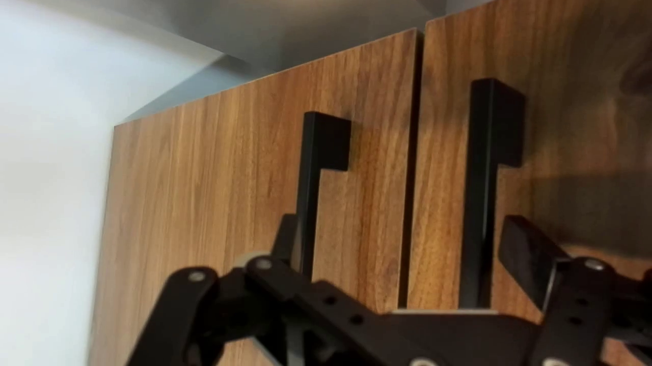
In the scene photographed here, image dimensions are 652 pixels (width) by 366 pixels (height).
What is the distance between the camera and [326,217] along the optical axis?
0.251 metres

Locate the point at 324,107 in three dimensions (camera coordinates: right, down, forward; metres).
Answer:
(-0.003, -0.055, 0.264)

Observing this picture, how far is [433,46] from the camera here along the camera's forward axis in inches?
8.09

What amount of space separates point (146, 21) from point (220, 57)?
199 mm

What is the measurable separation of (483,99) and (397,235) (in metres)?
0.090

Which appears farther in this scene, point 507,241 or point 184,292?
point 507,241

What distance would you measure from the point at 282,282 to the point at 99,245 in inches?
25.47

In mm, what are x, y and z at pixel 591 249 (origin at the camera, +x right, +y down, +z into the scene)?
(102, 25, 146)

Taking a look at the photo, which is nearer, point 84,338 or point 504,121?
point 504,121

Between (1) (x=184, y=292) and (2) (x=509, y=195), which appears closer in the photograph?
(1) (x=184, y=292)

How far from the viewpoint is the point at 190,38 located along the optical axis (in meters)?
0.621

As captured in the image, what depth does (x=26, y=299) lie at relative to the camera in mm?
569

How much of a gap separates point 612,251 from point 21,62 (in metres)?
0.738

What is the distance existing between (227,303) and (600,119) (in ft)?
0.507

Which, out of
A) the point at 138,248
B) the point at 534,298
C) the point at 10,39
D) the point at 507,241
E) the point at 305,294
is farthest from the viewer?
the point at 10,39

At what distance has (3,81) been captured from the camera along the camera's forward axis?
1.801ft

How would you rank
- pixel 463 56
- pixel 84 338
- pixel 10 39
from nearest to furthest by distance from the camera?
pixel 463 56
pixel 10 39
pixel 84 338

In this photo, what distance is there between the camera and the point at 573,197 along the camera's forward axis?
0.152 meters

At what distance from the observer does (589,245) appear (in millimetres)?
146

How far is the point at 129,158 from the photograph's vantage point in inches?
22.07

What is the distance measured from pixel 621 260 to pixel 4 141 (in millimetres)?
720

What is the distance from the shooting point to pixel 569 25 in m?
0.159

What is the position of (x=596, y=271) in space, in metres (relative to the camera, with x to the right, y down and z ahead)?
(0.079, 0.026, 0.111)
